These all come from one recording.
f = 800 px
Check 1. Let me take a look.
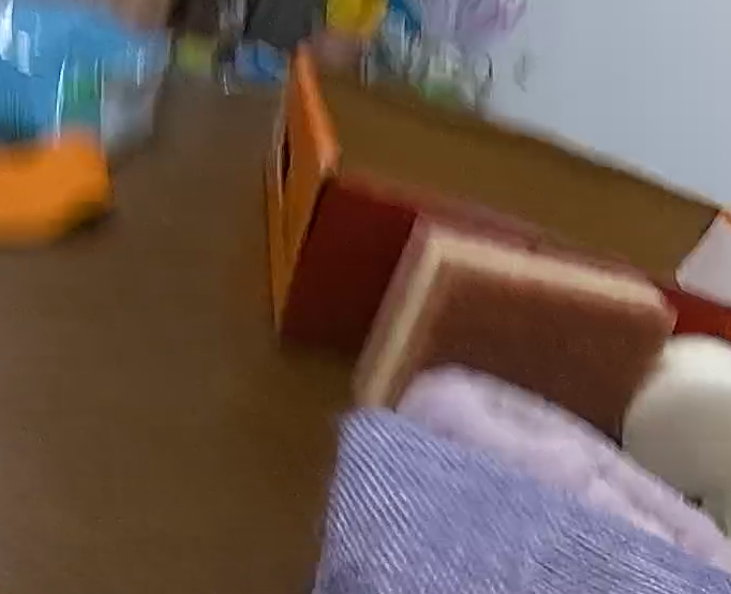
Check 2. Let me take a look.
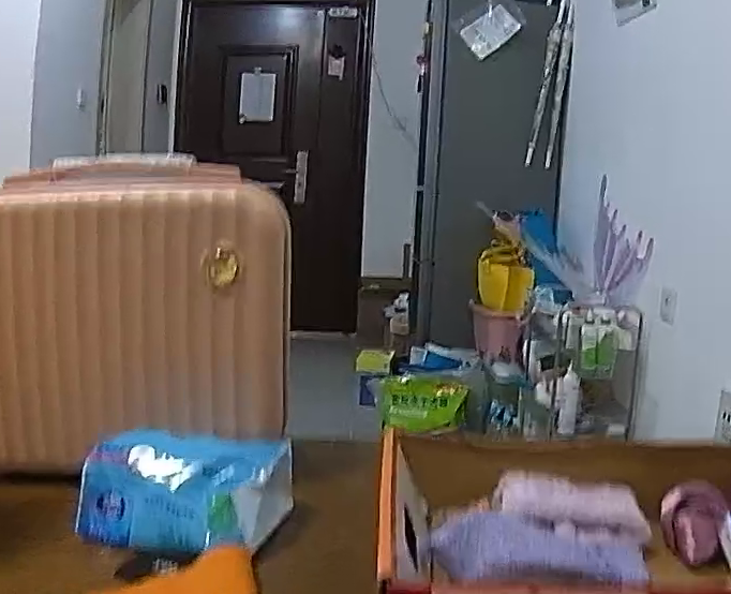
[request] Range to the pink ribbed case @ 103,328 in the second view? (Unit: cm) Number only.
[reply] 58.8
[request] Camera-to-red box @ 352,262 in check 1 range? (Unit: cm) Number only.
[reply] 28.1
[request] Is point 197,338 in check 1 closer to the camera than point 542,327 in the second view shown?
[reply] Yes
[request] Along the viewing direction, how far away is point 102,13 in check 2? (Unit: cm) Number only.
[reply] 326.2
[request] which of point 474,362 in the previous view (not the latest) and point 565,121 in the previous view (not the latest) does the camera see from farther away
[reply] point 565,121 in the previous view (not the latest)
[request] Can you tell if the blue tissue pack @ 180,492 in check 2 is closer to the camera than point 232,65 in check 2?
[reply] Yes
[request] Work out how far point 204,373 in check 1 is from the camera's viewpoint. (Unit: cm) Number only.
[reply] 26.4
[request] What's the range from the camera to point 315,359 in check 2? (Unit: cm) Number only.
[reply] 423.4
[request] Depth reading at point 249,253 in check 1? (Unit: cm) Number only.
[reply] 35.8
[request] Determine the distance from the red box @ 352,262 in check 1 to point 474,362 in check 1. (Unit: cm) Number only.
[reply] 5.7
